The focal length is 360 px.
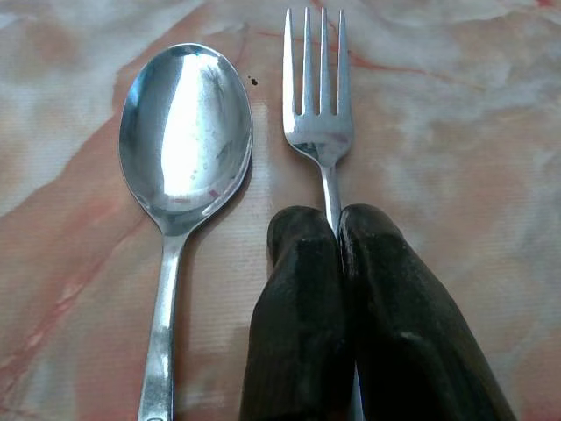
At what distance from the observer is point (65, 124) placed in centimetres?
12.8

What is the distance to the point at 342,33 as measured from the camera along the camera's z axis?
5.85 inches

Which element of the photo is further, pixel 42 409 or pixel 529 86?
pixel 529 86

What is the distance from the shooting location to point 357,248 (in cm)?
7.5

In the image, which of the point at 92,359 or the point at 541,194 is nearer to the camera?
the point at 92,359

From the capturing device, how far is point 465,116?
144 millimetres

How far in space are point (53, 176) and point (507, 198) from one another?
16.0cm

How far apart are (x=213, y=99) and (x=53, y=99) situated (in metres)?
0.062

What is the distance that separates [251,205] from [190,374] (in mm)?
52

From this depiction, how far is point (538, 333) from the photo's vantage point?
107 millimetres

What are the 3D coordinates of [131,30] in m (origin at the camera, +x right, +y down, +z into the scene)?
(-0.065, -0.076, 0.151)

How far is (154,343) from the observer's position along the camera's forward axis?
0.306 feet

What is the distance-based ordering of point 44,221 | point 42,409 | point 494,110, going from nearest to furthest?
point 42,409 < point 44,221 < point 494,110

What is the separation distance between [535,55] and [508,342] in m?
0.136

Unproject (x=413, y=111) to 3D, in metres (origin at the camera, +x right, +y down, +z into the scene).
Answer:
(0.053, -0.039, 0.142)

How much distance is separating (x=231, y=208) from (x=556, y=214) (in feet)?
0.378

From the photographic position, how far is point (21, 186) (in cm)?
11.7

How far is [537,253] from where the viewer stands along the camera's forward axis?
11.9 centimetres

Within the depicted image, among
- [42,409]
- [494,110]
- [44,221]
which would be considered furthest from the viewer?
[494,110]

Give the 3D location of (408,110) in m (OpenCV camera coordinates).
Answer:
(0.051, -0.039, 0.142)

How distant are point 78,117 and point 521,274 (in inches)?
6.44

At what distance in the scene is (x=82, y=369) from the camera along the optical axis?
95mm

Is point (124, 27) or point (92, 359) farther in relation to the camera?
point (124, 27)
